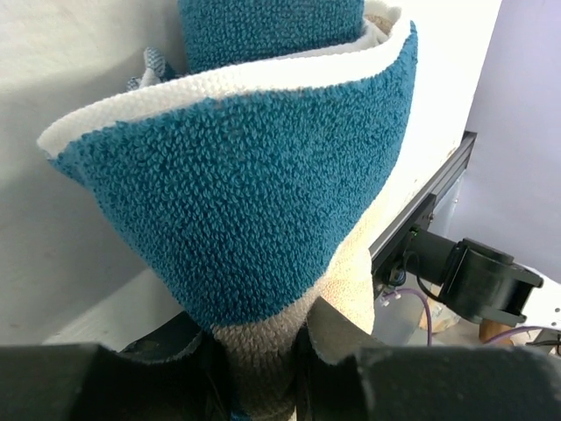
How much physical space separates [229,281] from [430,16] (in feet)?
1.046

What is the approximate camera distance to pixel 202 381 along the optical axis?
2.59 inches

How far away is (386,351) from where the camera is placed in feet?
0.110

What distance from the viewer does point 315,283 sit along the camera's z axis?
8.0cm

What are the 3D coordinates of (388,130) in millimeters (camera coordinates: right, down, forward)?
(24, -19, 79)

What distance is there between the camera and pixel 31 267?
0.113m

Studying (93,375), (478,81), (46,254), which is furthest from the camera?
(478,81)

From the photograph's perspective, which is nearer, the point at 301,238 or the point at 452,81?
the point at 301,238

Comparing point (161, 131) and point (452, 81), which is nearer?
point (161, 131)

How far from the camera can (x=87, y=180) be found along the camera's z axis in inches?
2.46

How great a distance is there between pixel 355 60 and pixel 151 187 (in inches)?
1.81

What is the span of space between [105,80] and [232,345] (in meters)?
0.092

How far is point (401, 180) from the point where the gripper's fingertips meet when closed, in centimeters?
28.9

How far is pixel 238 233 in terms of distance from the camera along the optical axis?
66 millimetres

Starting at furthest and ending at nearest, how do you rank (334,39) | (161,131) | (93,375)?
(334,39)
(161,131)
(93,375)

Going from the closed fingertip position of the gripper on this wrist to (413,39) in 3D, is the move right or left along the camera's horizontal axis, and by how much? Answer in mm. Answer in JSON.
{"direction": "right", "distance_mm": 39}

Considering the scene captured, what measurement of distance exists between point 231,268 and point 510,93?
0.647 m

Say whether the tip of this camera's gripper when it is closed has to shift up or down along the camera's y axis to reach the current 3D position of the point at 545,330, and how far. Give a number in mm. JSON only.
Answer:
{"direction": "down", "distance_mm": 109}

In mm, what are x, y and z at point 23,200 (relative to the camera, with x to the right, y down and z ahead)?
(-81, -4, 104)

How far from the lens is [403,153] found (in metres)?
0.364

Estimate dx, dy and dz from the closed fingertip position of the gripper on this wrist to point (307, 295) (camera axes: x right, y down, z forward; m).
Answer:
(0.013, -0.005, -0.069)

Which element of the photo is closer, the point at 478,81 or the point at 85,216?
the point at 85,216

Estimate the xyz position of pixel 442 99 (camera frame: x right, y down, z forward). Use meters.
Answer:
(0.187, -0.136, 0.407)

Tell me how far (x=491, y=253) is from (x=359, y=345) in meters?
0.401

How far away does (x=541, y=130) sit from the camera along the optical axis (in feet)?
1.813

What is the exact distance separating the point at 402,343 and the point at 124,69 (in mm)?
957

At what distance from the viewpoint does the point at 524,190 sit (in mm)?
618
